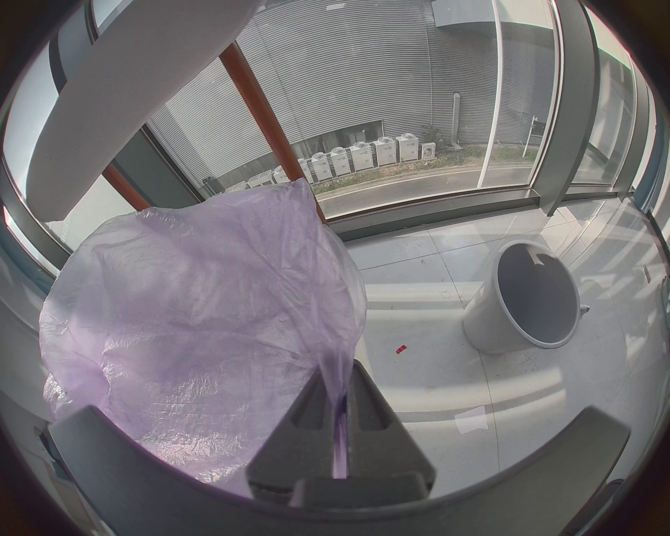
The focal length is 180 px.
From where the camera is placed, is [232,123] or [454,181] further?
[454,181]

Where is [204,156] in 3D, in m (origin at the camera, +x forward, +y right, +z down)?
(0.424, -0.396, -0.338)

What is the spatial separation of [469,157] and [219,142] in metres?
0.81

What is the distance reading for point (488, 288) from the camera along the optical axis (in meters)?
0.28

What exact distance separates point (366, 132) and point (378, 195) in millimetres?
233

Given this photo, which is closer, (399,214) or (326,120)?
(326,120)

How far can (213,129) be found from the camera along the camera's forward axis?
1.201ft

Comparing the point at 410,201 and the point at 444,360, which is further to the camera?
the point at 410,201

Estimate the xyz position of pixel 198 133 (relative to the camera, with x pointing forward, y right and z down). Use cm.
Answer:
(36.2, -38.6, -38.3)

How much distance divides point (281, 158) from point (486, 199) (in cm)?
77.6

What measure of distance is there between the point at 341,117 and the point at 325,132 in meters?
0.06

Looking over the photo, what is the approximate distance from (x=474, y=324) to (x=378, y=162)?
0.53m

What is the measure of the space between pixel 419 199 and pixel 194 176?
0.81 metres

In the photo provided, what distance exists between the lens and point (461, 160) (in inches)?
19.53

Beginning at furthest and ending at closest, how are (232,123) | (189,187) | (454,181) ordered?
(454,181), (189,187), (232,123)

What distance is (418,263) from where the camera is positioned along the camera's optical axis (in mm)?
570

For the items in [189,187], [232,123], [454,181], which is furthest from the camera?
[454,181]

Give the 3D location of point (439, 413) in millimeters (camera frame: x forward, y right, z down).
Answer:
(334, 261, 362)

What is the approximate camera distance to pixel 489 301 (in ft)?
0.91

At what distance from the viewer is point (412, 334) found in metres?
0.46

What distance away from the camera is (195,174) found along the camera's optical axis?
461mm

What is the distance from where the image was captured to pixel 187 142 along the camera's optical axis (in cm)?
37.3

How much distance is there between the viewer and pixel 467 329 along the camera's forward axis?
15.79 inches
